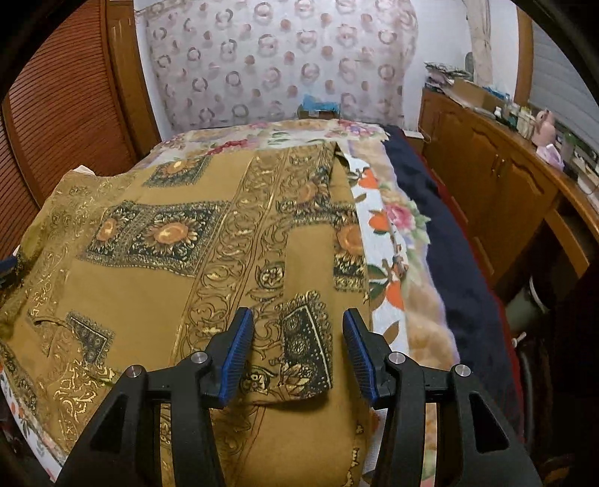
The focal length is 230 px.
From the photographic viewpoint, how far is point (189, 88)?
150.9cm

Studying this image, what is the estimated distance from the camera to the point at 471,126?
898 millimetres

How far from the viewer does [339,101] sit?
1612mm

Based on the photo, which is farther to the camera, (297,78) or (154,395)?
(297,78)

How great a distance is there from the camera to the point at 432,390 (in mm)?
60

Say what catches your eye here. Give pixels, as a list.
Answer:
- wooden cabinet (498, 187)
- dark panel (307, 345)
- slatted wooden door (64, 112)
- floral blanket (393, 240)

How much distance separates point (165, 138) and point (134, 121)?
0.979 metres

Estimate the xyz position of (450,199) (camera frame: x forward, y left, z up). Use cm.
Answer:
(127.6, -102.1, 37.3)

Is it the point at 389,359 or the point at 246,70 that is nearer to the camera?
the point at 389,359

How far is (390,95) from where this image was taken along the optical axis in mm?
1494

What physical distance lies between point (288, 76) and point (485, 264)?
192.8 centimetres

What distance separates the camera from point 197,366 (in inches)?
2.67

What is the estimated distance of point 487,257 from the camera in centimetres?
91.8

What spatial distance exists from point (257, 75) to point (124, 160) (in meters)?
1.252

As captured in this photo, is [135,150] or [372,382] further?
[135,150]

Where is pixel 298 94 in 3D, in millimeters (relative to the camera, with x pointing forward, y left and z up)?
(1598, -11, 1335)

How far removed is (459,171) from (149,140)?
2.090 m

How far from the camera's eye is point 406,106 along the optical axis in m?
1.542
